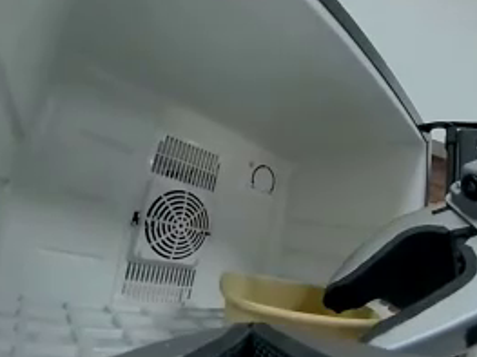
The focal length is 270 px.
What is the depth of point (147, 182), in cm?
29.3
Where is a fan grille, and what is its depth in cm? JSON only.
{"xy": [178, 216], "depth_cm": 30.7}
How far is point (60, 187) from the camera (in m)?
0.235
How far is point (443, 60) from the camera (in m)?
0.621
